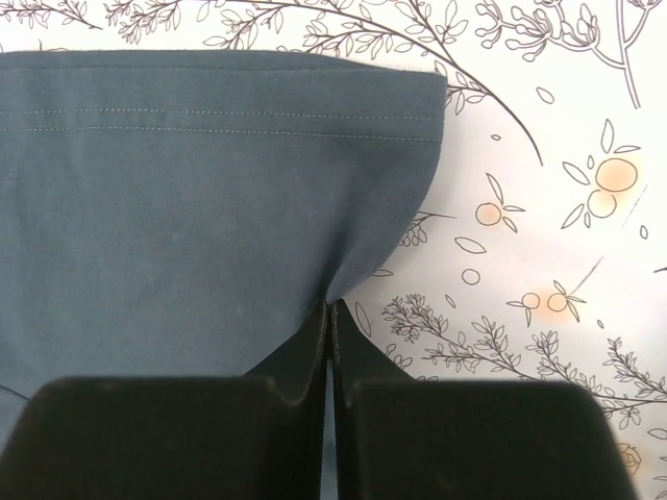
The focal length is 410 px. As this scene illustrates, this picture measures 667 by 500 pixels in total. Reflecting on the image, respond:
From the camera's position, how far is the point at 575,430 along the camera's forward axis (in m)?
0.031

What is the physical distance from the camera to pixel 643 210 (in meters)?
0.135

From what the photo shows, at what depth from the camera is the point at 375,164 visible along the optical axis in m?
0.139

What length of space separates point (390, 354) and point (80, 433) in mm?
132

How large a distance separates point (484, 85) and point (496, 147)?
20mm

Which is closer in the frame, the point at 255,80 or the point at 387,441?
the point at 387,441

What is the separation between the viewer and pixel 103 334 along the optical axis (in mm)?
165

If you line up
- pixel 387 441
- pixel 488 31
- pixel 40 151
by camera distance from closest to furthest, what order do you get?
pixel 387 441 → pixel 488 31 → pixel 40 151

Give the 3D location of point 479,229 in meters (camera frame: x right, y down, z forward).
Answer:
(0.051, -0.009, 0.142)

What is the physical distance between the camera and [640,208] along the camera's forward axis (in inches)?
5.31

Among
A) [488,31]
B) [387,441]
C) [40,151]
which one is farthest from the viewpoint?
[40,151]

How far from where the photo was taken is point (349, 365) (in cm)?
8.7

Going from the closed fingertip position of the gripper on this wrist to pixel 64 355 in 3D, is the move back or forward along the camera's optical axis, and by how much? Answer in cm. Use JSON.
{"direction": "forward", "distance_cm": 1.9}

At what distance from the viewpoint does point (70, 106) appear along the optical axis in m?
0.146

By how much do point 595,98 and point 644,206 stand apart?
4.0cm

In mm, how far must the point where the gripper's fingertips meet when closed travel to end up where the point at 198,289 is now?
51

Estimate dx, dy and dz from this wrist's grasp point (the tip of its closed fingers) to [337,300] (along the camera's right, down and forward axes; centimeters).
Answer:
(0.3, -0.3, -0.6)

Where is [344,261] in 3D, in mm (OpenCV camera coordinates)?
(4, 3, 148)

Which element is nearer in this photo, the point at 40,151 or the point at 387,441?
the point at 387,441

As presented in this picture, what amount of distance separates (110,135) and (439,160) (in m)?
0.117

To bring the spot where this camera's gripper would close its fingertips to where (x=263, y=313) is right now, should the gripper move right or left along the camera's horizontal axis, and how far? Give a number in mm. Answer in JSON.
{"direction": "left", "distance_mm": 26}

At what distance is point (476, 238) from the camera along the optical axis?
0.143 metres

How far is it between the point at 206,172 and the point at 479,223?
98 mm

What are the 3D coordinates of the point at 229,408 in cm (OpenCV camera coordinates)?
(-0.8, 1.2, 3.3)

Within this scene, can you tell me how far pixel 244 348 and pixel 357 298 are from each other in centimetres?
4.9

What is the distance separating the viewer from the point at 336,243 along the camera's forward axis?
0.147m
